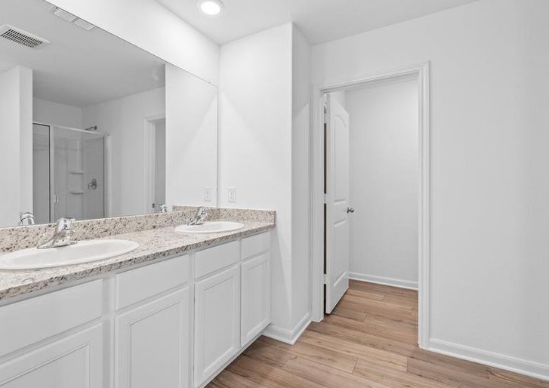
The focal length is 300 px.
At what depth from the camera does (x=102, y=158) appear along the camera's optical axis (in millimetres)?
1795

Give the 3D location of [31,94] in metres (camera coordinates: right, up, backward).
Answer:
(-1.21, 0.50, -1.41)

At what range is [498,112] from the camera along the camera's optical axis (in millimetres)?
2006

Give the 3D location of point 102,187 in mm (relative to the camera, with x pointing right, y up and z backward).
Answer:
(-1055, 40, -1773)

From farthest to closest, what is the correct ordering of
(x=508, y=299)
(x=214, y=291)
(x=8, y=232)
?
1. (x=508, y=299)
2. (x=214, y=291)
3. (x=8, y=232)

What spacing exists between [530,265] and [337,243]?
1395 millimetres

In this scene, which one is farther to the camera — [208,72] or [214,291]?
[208,72]

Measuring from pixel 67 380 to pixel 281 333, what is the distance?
155 cm

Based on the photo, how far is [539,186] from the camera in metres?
1.92

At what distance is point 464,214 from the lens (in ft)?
6.97

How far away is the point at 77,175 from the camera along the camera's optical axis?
166cm

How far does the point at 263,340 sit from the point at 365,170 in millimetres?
2341

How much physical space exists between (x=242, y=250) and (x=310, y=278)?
0.94 m

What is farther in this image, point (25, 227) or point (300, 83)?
point (300, 83)

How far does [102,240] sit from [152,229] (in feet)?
1.49

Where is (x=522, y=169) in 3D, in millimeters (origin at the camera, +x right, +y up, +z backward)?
(1568, 159, -1954)

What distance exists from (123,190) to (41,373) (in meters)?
1.12

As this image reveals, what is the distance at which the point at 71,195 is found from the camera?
1.60 metres

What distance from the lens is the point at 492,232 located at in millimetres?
2048

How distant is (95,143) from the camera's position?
1.73m

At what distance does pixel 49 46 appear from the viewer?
1460 mm

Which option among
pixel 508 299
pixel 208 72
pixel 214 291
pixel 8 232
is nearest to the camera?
pixel 8 232

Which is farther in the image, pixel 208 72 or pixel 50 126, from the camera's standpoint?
pixel 208 72
